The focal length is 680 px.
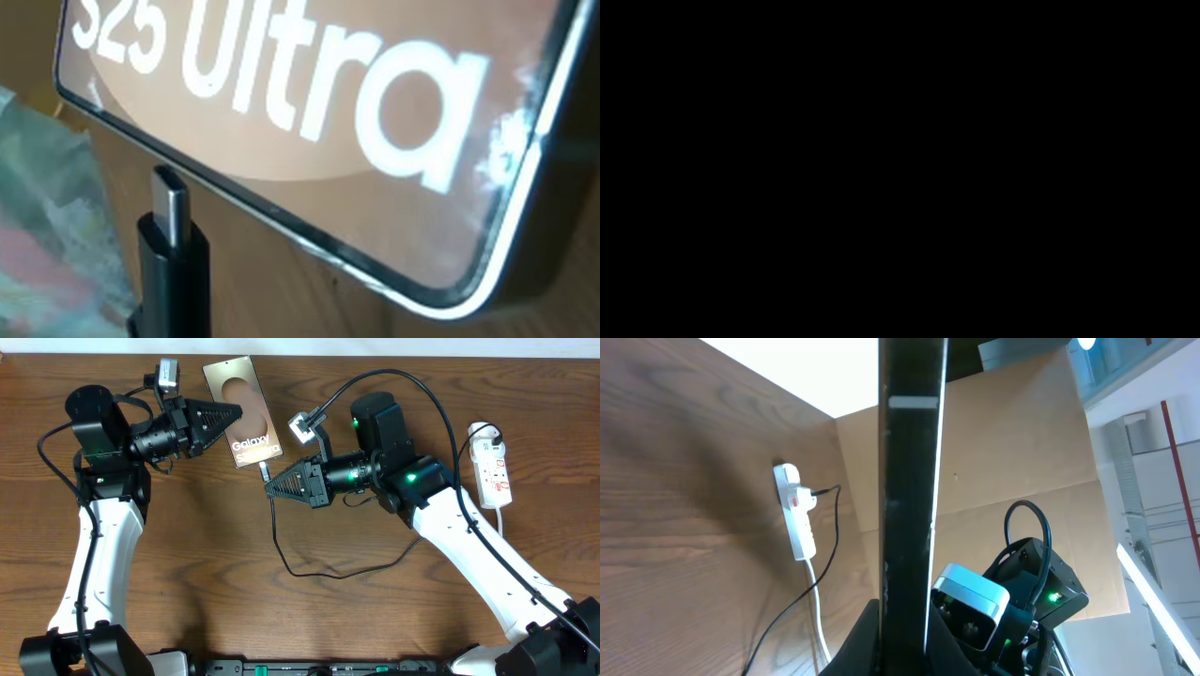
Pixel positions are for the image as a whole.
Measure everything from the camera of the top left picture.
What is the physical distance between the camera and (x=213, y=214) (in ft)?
1.986

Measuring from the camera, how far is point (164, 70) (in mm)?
74

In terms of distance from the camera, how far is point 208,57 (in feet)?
0.224

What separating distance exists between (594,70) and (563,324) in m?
0.350

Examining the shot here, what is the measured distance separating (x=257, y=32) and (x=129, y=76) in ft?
0.079

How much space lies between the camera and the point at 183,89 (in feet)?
0.234

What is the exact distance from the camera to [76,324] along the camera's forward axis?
1.102 meters

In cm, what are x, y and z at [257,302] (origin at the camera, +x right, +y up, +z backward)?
(-3.4, -10.3, -52.6)

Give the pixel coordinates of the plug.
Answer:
(175, 280)

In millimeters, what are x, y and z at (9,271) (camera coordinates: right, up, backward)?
(-447, -158, -987)

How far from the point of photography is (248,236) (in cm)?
56.3

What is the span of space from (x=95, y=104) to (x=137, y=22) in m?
0.014

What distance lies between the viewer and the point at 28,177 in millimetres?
903

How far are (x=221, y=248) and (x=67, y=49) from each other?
19.57 inches

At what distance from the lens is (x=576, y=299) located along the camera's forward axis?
1.201 ft

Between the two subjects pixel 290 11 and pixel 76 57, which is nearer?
pixel 290 11

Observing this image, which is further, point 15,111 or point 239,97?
point 15,111

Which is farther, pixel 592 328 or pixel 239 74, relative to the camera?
pixel 592 328
